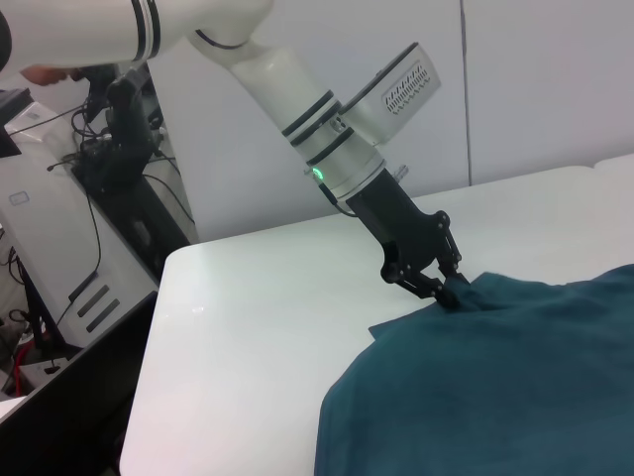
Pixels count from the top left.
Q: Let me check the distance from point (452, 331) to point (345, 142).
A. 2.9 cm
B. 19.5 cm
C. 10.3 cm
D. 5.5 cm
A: B
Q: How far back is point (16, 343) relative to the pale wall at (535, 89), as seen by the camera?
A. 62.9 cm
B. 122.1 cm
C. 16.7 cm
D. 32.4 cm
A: B
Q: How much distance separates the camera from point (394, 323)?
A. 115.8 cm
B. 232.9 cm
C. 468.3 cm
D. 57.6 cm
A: D
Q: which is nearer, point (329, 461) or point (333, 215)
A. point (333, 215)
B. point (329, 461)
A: B
